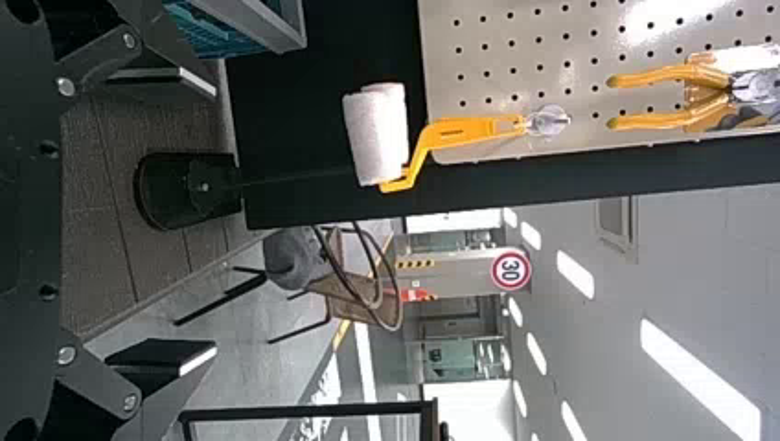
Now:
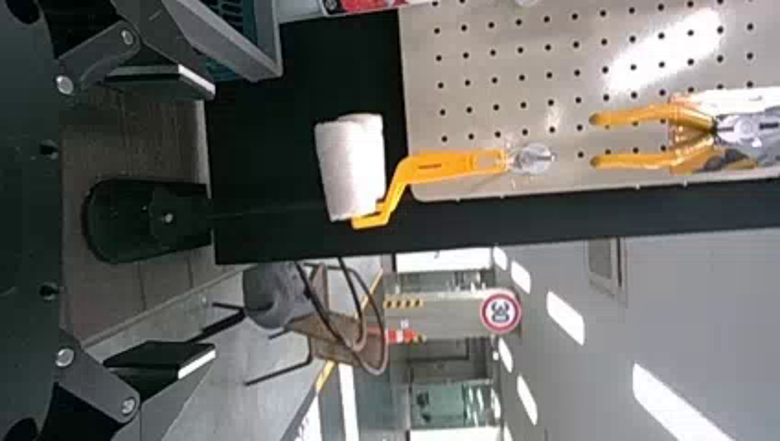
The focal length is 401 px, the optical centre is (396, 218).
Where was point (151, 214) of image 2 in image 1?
[190, 184]
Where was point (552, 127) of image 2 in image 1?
[568, 89]
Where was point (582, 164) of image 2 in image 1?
[597, 125]
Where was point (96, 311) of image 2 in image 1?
[153, 273]
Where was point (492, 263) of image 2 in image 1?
[502, 223]
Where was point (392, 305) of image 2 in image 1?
[404, 266]
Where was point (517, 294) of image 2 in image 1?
[527, 253]
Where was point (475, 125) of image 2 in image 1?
[492, 89]
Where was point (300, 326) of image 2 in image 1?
[319, 286]
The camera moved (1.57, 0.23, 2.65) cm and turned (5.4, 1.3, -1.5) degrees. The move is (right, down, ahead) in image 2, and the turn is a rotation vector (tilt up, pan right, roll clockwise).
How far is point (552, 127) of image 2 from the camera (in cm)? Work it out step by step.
Same point in image 1: (568, 89)
Lens distortion: small
Corrected for the turn = (568, 89) rotated by (-5.4, -1.3, 1.5) degrees = (556, 135)
Disparity in y = 135 - 127 = 8 px, too small to triangulate
Estimated depth ≈ 43.0 cm
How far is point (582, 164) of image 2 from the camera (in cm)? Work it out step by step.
Same point in image 1: (597, 125)
Lens distortion: small
Corrected for the turn = (597, 125) rotated by (-5.4, -1.3, 1.5) degrees = (584, 170)
Disparity in y = 170 - 164 = 6 px, too small to triangulate
Estimated depth ≈ 43.0 cm
